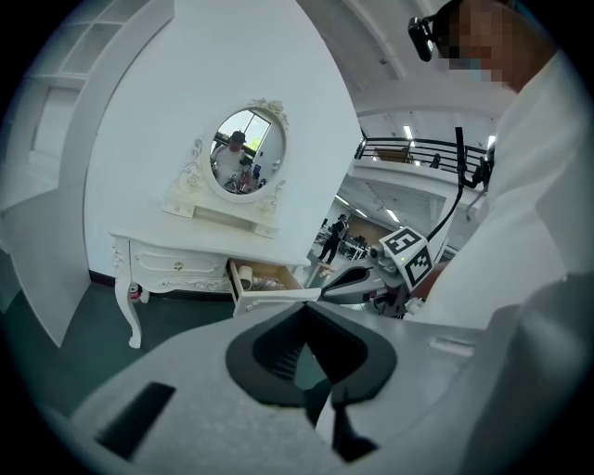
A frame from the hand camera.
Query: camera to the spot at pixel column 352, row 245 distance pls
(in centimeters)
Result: Looks like 553.7 cm.
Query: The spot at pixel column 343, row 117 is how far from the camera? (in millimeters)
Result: The depth is 957 mm.
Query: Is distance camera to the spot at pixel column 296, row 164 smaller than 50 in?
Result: yes
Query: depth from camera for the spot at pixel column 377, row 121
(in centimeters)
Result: 336.1 cm.
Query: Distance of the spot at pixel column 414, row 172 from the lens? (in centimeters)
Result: 199.8 cm or so.
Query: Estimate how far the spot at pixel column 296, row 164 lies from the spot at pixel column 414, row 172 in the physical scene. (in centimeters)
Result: My estimate is 248.2 cm.
